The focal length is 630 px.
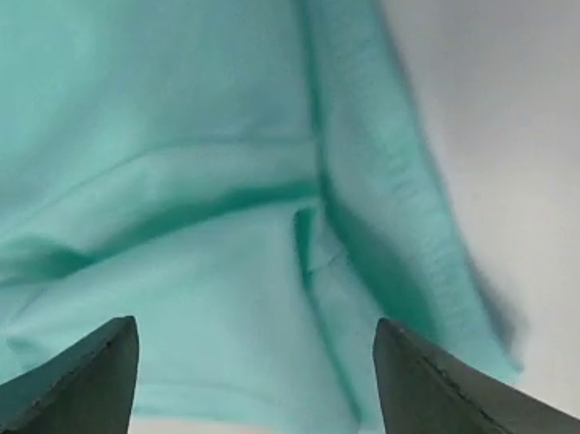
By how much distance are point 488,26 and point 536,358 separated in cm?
12.2

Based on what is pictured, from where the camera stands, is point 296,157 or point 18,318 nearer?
point 296,157

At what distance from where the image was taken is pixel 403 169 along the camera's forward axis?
20.1cm

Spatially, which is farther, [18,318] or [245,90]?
[18,318]

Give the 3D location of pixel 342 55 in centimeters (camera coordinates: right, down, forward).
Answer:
(1.5, -4.9, 19.0)

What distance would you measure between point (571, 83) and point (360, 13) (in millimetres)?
62

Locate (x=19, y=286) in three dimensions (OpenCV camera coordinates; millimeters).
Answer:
(-121, 30, 276)

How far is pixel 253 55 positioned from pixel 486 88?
2.73 inches

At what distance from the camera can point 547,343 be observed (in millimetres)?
229

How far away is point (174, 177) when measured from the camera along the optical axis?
0.726 ft

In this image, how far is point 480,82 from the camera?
18.6cm

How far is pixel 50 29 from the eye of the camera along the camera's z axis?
211 mm

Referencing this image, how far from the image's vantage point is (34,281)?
0.890ft

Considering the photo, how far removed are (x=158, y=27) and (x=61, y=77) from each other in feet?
0.15

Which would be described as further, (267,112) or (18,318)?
(18,318)

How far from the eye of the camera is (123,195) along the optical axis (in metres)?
0.23

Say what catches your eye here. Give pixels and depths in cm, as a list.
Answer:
- t-shirt (88, 193): 23.8 cm

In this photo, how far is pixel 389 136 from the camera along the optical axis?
198 mm
